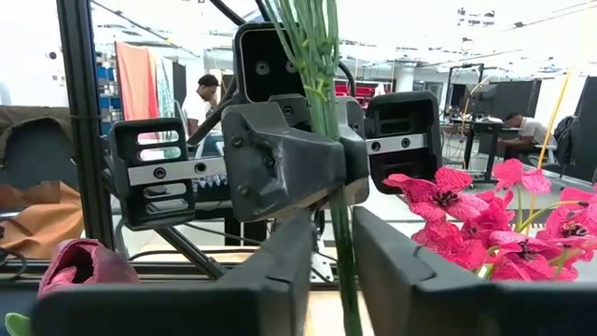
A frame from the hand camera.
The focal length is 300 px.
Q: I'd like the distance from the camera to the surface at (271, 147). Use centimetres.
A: Approximately 14.4 centimetres.
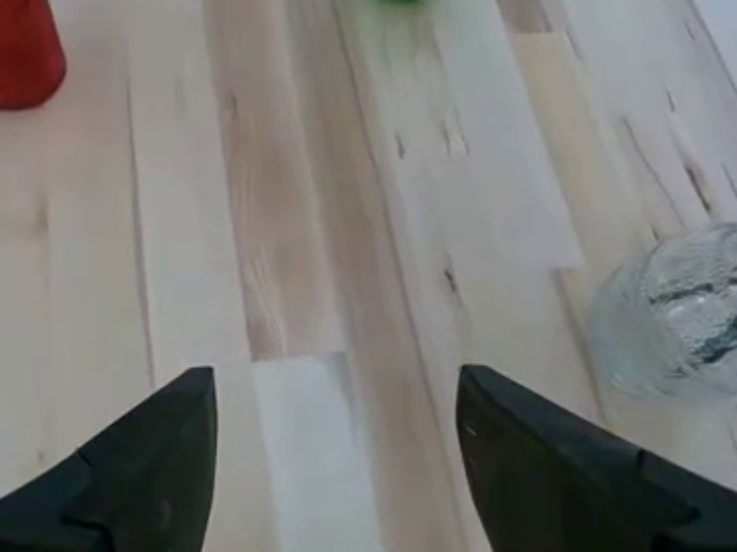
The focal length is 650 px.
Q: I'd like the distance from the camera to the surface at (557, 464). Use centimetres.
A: Approximately 7.6 centimetres.
